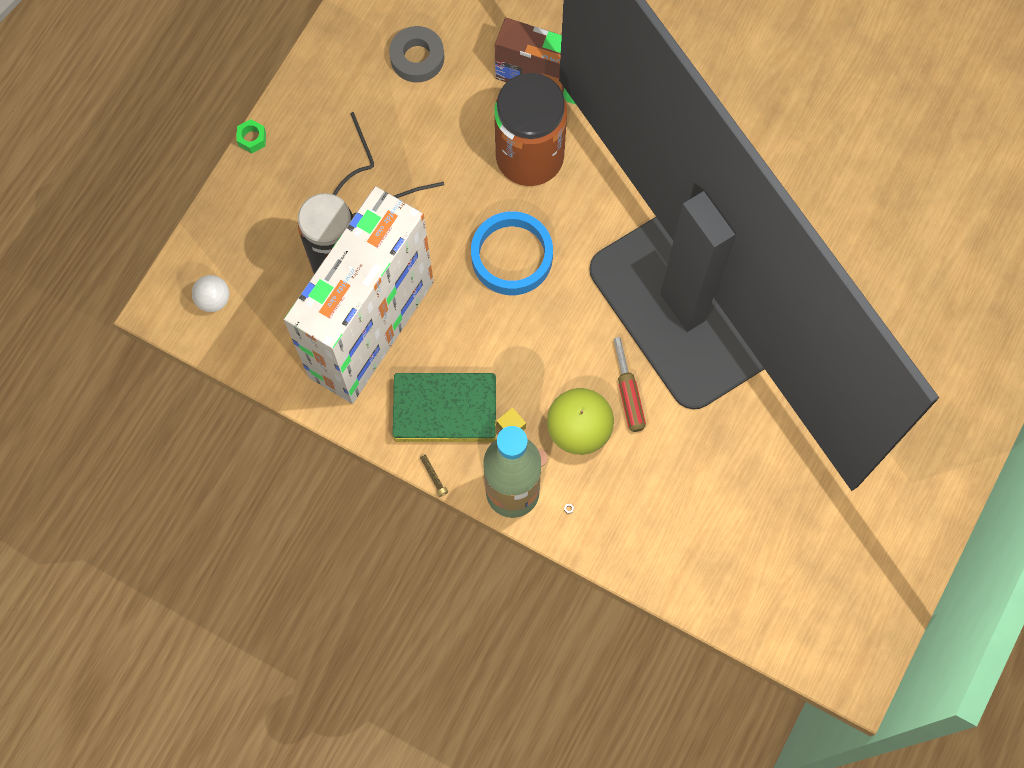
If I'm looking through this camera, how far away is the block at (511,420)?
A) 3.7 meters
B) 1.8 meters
B
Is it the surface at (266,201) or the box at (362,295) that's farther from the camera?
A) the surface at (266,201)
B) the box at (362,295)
A
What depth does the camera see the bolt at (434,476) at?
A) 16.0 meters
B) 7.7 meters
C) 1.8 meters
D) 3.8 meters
C
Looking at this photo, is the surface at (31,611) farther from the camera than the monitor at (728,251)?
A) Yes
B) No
A
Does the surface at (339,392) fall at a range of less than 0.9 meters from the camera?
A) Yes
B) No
B
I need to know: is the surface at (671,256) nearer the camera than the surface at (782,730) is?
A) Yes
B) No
A
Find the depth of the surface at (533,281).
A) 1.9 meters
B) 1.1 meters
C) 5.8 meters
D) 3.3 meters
A
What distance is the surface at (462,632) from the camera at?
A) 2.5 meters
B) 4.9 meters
A
